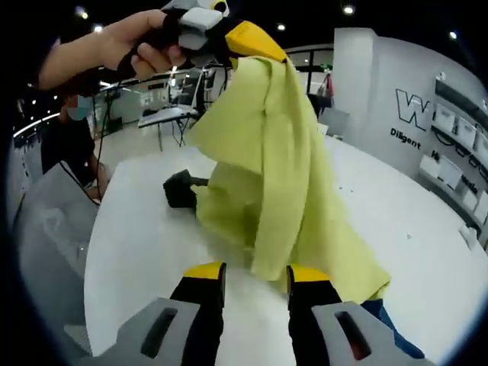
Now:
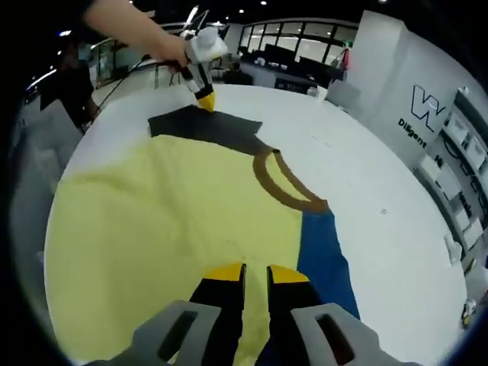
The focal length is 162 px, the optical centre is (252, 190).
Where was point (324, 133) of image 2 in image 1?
[342, 177]
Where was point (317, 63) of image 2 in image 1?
hidden
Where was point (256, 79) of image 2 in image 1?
hidden
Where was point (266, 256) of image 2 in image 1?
hidden
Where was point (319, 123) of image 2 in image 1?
[333, 167]
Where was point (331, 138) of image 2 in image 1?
[349, 181]
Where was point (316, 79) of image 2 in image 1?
hidden
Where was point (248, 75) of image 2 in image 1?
hidden
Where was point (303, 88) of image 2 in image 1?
hidden
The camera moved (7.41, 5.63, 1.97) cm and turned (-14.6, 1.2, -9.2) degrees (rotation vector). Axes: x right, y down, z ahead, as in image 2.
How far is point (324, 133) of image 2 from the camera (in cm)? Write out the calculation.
Match in image 1: (342, 177)
Lens distortion: too large to triangulate
Estimated depth ≈ 41.4 cm
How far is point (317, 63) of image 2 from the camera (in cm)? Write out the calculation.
Match in image 1: hidden, so can't triangulate
Estimated depth ≈ 218.5 cm
